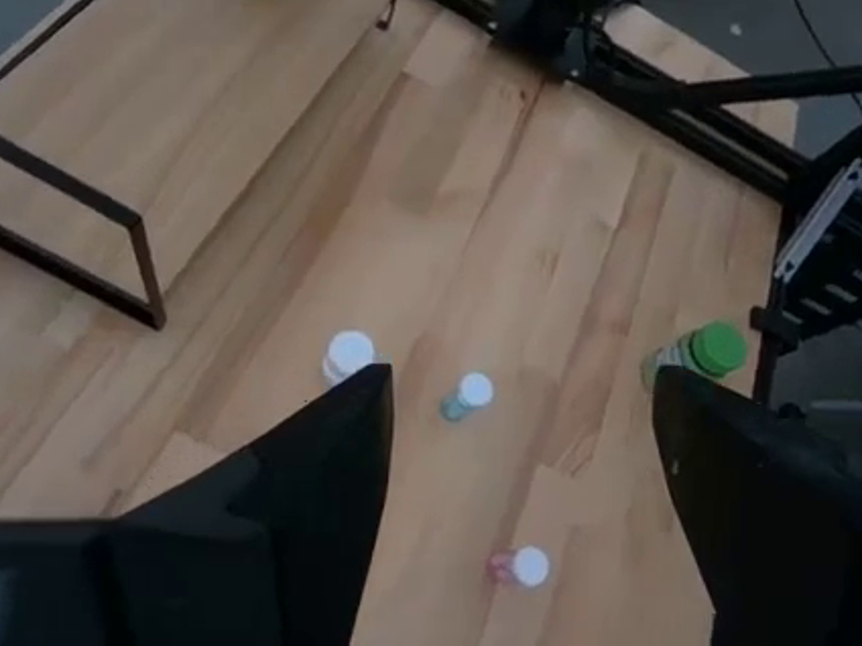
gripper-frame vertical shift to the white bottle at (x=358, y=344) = down: 0.151 m
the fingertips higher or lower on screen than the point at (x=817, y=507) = higher
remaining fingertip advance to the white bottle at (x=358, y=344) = 0.346 m
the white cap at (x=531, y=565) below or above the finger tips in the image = below
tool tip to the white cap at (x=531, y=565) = 0.404 m
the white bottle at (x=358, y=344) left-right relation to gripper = left
